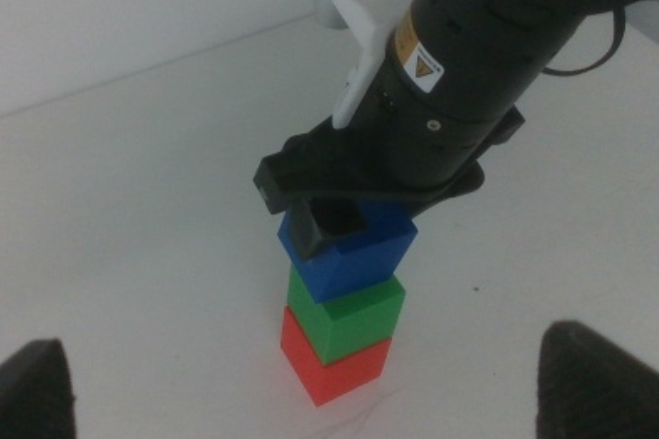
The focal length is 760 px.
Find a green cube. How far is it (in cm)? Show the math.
Location: (348, 323)
Edge pixels: (294, 315), (395, 323)
Apparent span = √((395 − 294)² + (323 − 315)²) = 101 px
Real span ≈ 6.2 cm
Distance = focal length × real span ÷ apparent span = 760 × 6.2 ÷ 101 = 46.7 cm
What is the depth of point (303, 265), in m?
0.423
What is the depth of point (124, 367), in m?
0.526
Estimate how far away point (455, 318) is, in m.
0.562
